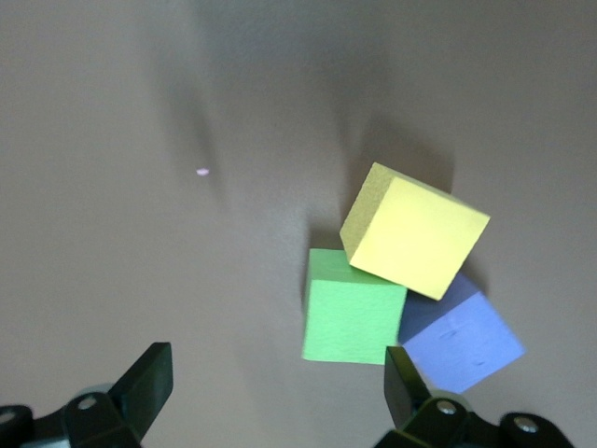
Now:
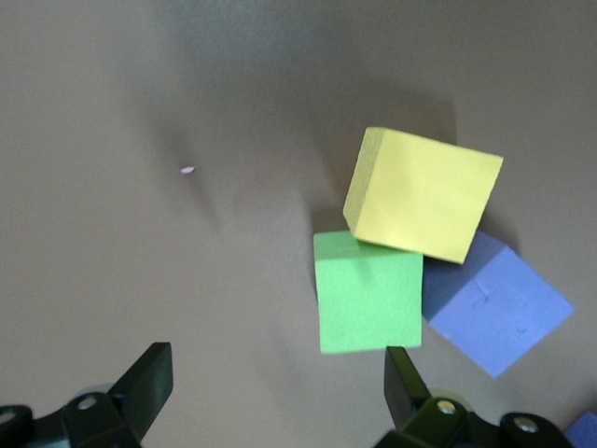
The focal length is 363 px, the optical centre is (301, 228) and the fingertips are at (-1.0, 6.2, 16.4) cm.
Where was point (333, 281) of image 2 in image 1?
[325, 299]
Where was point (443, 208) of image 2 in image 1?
[432, 252]
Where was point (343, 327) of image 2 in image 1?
[326, 339]
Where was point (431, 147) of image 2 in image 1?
[431, 197]
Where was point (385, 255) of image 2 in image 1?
[374, 283]
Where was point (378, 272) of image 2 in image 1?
[365, 297]
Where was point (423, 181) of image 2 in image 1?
[419, 227]
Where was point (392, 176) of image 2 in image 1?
[393, 218]
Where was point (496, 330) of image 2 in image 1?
[457, 361]
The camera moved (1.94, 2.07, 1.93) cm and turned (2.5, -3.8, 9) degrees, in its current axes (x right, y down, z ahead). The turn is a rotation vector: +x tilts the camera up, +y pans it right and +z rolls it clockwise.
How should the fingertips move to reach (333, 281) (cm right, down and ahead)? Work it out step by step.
Same point in image 1: (325, 299)
Lens distortion: small
Without the rotation = (325, 299) rotated by (-2.5, 3.8, -9) degrees = (362, 310)
Shift in x = 362 − 333 = 29 px
Pixels from centre = 362 − 301 = 61 px
Depth = (focal length × move right − pixels from centre × move ahead) / shift = (363 × 1.94 − 61 × 1.93) / 29 = (704.22 − 117.73) / 29 = 586.49 / 29 = 20.2 cm
Right of the camera = (x − centre x) × depth / focal length = (333 − 301) × 20.2 / 363 = 1.8 cm
Down from the camera = (y − centre y) × depth / focal length = (281 − 228) × 20.2 / 363 = 2.9 cm
Offset = (right, down, depth) − fingertips = (1.8, 2.9, 20.2) − (-1.0, 6.2, 16.4) = (2.8, -3.3, 3.8) cm
Between the fingers? no
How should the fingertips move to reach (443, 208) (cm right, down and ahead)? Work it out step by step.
Same point in image 1: (432, 252)
Lens distortion: small
Without the rotation = (432, 252) rotated by (-2.5, 3.8, -9) degrees = (464, 245)
Shift in y = 245 − 208 = 37 px
Pixels from centre = 245 − 228 = 17 px
Depth = (focal length × move down − pixels from centre × move ahead) / shift = (363 × 2.07 − 17 × 1.93) / 37 = (751.41 − 32.81) / 37 = 718.6 / 37 = 19.4 cm
Right of the camera = (x − centre x) × depth / focal length = (443 − 301) × 19.4 / 363 = 7.6 cm
Down from the camera = (y − centre y) × depth / focal length = (208 − 228) × 19.4 / 363 = -1.1 cm
Offset = (right, down, depth) − fingertips = (7.6, -1.1, 19.4) − (-1.0, 6.2, 16.4) = (8.6, -7.3, 3.0) cm
Between the fingers? no
